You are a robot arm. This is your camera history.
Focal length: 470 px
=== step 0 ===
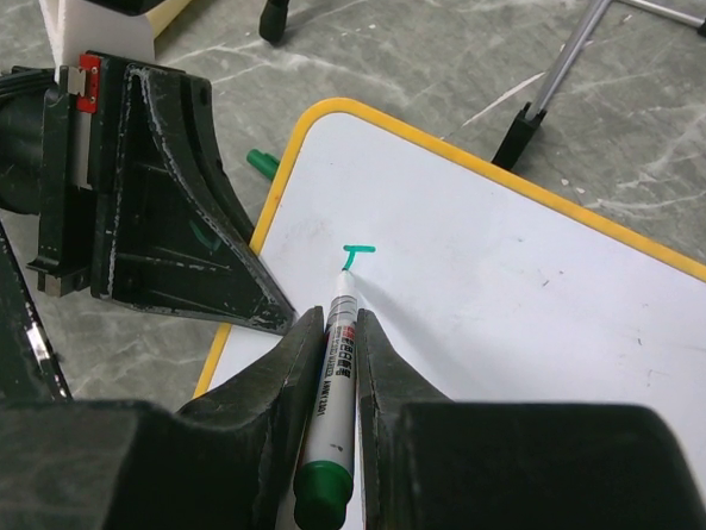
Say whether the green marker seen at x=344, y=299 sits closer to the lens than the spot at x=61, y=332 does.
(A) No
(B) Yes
B
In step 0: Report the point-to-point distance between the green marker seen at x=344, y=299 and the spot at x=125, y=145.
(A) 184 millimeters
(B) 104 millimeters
B
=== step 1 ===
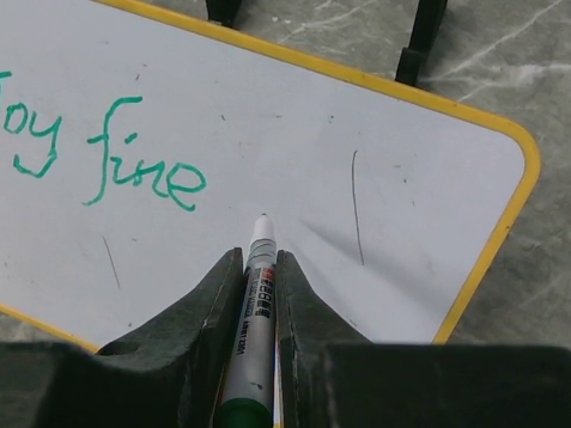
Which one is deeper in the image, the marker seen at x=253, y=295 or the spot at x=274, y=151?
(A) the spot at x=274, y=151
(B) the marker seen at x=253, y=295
A
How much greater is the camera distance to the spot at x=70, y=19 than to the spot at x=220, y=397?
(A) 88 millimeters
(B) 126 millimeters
B
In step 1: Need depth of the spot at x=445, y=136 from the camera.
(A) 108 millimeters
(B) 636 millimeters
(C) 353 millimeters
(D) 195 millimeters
D
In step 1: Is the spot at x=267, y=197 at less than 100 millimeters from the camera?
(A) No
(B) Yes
A
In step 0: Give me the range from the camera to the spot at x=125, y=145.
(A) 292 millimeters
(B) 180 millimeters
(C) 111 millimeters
B
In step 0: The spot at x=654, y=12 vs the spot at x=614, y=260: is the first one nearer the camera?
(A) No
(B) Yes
A
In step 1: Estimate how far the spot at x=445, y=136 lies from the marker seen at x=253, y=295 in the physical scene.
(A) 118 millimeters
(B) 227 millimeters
A
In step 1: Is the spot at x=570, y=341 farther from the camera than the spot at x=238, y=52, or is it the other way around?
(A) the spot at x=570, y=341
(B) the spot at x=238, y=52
A
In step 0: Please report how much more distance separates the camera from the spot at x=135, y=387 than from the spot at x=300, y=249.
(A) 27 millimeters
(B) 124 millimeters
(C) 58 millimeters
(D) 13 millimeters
B
